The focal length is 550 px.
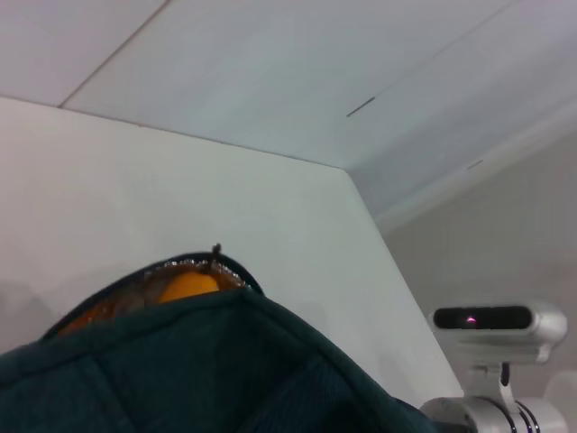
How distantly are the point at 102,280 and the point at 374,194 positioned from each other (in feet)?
2.884

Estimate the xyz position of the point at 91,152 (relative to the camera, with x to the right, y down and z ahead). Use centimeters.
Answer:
(-16.1, -5.6, 46.4)

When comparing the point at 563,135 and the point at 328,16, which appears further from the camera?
the point at 563,135

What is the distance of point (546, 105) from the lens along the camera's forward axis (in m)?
1.100

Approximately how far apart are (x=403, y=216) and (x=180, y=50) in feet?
3.930

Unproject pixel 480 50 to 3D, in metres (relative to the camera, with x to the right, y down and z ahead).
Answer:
(0.253, -0.216, 0.710)

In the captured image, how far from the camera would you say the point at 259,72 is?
53.5cm

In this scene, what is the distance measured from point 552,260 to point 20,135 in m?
1.403

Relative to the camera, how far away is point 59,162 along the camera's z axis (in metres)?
0.430

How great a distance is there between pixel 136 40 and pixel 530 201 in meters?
1.325

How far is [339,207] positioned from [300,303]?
0.271m

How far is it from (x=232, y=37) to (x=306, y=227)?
1.052 ft

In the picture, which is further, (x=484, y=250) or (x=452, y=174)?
(x=484, y=250)

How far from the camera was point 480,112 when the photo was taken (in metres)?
0.962

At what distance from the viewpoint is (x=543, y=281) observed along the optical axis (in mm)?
1476

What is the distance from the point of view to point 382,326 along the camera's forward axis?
76.9 centimetres

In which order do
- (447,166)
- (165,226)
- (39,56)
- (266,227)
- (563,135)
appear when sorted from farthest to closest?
(563,135)
(447,166)
(266,227)
(165,226)
(39,56)

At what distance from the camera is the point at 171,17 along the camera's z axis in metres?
0.412

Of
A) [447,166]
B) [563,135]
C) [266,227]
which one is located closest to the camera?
[266,227]

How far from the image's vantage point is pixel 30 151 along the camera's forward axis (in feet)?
1.352

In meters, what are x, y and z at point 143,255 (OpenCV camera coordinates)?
(-0.115, 0.030, 0.454)

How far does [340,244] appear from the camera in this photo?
2.595 feet

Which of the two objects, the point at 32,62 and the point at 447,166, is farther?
the point at 447,166
